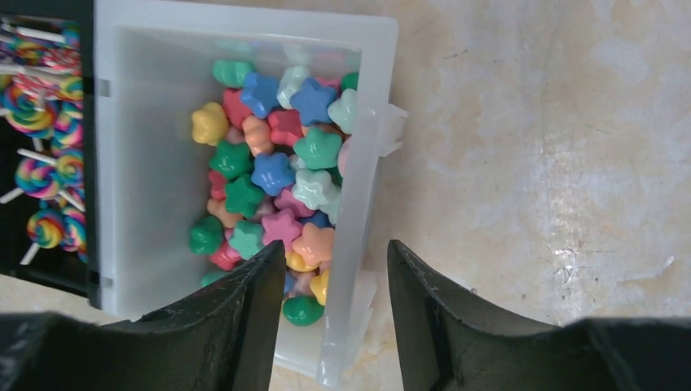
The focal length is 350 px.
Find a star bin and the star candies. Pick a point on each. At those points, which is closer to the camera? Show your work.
Star bin: pixel (363, 179), depth ≈ 12.5 cm
Star candies: pixel (273, 176), depth ≈ 18.7 cm
Compare the depths: 12.5 < 18.7
Answer: star bin
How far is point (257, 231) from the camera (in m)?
0.20
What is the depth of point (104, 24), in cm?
13.8
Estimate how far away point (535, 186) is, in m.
0.18
